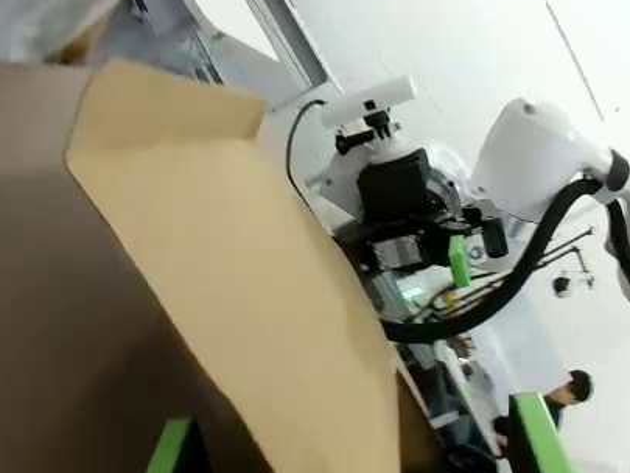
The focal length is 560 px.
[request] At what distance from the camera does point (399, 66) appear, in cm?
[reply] 388.5 cm.
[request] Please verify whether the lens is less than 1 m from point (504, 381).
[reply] No.
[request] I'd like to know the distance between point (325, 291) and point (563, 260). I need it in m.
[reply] 2.915 m.
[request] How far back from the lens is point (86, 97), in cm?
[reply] 12.0 cm.
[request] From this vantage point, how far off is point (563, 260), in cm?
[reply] 286.4 cm.
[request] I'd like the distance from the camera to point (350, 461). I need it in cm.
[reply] 18.9 cm.
